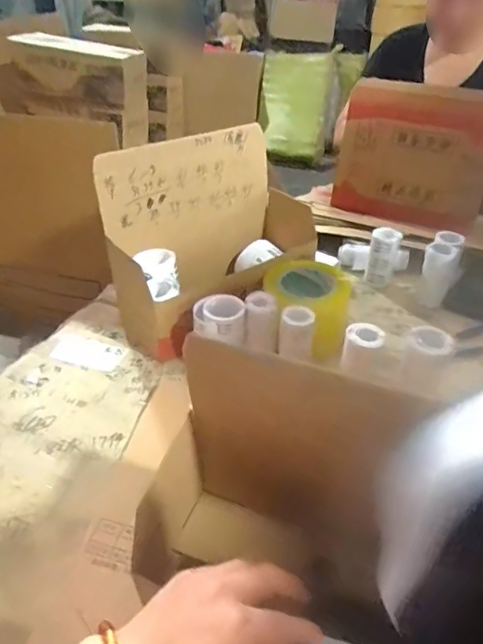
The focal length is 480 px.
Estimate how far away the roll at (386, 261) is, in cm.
81.2
